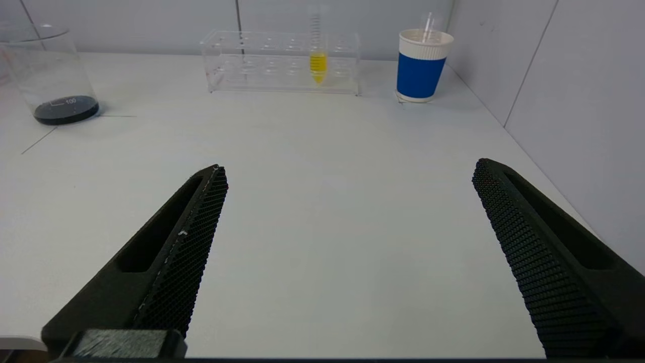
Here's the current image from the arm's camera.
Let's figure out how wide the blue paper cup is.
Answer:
6.3 cm
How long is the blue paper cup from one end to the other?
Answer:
8.9 cm
